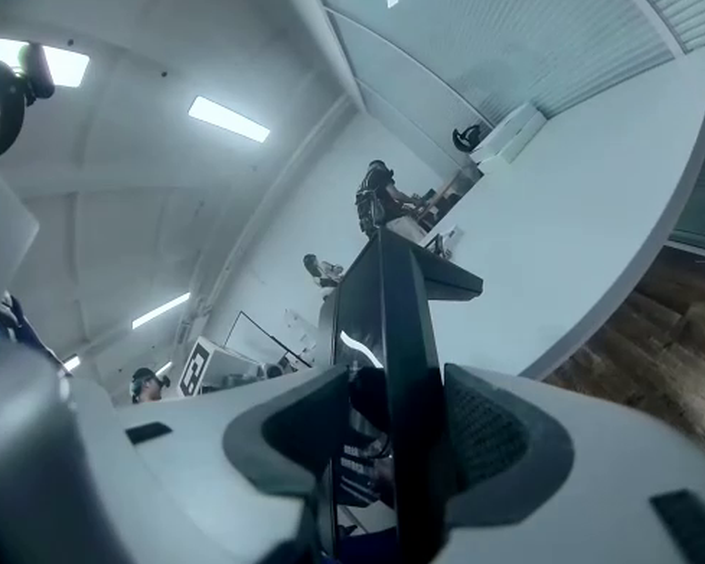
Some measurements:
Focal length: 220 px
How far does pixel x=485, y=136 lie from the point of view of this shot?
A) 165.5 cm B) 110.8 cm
B

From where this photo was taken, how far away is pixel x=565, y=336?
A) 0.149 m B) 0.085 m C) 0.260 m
A

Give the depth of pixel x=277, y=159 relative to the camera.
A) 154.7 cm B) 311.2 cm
B

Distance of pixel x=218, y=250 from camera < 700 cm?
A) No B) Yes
B

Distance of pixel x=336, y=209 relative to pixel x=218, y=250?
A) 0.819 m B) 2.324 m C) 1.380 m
B

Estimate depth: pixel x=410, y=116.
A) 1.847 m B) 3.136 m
A

